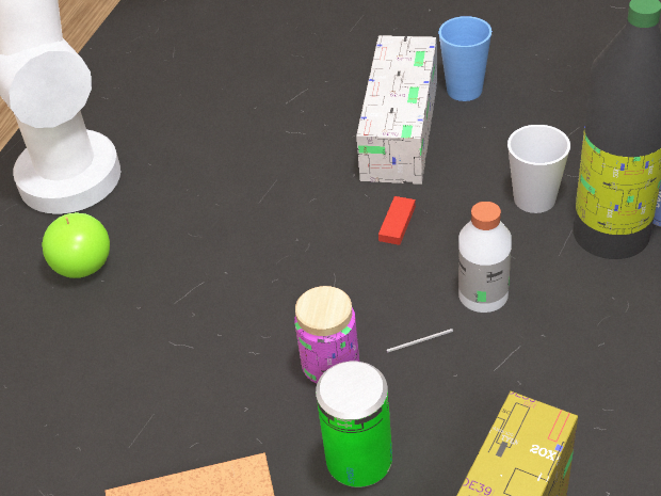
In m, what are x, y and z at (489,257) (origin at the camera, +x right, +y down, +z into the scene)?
(0.167, 0.010, 1.135)

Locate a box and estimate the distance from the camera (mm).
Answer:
(398, 110), 1334 mm

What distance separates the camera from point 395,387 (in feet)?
3.731

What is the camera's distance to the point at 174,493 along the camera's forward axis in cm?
100.8

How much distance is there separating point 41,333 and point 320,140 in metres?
0.441

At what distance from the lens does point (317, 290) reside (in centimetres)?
110.9

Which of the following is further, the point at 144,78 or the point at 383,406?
the point at 144,78

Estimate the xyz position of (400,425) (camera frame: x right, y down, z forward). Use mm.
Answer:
(71, 180, 1104)

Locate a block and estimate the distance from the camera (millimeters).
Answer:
(397,220), 1291 millimeters

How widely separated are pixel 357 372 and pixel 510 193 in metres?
0.419

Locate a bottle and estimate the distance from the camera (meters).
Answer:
(484,259), 1.138 meters

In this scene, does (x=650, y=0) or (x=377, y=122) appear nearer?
(x=650, y=0)

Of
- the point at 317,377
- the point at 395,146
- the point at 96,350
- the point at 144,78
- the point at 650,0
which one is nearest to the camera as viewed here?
the point at 650,0

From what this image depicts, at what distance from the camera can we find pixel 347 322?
3.568ft

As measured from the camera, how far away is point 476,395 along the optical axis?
1.122 meters

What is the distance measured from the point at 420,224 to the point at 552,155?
177mm

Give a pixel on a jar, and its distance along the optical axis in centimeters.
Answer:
(325,330), 107.7 centimeters

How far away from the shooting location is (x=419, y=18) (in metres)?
1.597

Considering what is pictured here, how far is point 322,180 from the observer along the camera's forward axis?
136.9 centimetres

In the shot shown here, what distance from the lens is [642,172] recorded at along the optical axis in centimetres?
114.3

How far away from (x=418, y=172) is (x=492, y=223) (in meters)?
0.235
